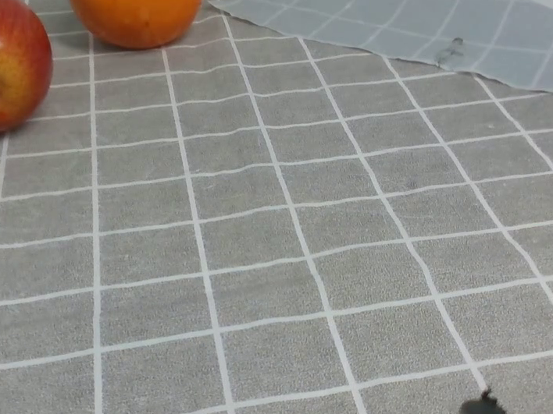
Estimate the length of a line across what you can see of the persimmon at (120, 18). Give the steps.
True size ≈ 7.5 cm
Edges: (79, 18), (194, 18)
Size in pixels = 194 - 79 = 115 px
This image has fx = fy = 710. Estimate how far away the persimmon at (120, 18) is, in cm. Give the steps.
Distance = focal length · true size / size in pixels = 710 · 7.5 / 115 = 46.3 cm
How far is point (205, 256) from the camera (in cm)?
32.8
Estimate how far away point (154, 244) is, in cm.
33.4
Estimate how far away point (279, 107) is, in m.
0.428
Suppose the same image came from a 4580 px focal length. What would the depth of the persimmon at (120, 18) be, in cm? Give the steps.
Distance = focal length · true size / size in pixels = 4580 · 7.5 / 115 = 298.7 cm
